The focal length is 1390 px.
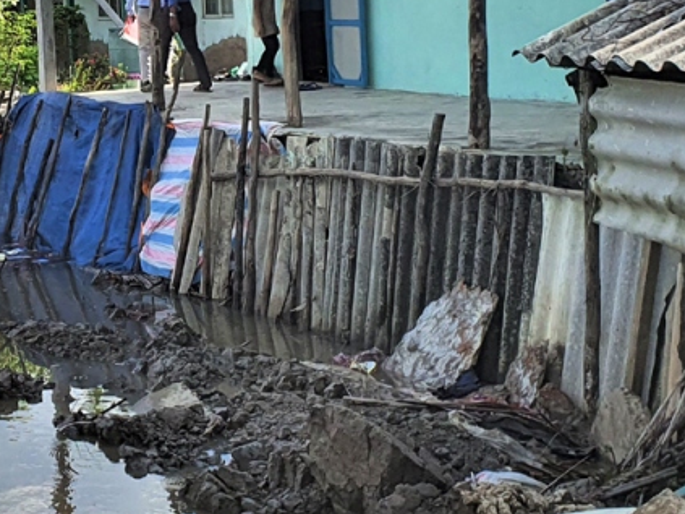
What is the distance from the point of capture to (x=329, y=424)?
7.70 m

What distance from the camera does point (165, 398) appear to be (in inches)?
365

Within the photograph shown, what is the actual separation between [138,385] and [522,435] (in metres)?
3.01

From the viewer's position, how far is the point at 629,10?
7452 millimetres

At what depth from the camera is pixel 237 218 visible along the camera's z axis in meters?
11.8

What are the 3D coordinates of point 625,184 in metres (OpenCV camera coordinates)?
(1.47, -0.40, 7.66)

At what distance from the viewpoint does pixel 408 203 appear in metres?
10.0

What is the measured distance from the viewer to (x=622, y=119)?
764 centimetres

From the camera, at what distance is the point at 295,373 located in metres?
9.53

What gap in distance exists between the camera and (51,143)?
14606 millimetres

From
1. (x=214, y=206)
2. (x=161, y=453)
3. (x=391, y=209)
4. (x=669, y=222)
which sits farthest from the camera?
(x=214, y=206)

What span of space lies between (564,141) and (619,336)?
9.10 ft

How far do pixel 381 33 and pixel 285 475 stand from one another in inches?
310

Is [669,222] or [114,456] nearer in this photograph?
[669,222]

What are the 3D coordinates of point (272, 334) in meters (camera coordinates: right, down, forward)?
(-0.54, 0.60, 10.90)

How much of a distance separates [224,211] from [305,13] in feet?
16.4

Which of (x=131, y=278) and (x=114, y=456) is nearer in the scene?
(x=114, y=456)

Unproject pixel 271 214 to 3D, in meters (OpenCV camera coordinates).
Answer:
(-0.58, -0.34, 11.49)

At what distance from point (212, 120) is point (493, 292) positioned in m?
4.38

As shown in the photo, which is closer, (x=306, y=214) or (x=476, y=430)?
(x=476, y=430)

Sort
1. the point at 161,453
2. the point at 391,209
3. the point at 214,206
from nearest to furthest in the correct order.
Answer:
the point at 161,453
the point at 391,209
the point at 214,206

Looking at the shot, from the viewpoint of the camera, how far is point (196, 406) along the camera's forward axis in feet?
29.9

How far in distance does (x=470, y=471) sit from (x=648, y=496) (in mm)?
970
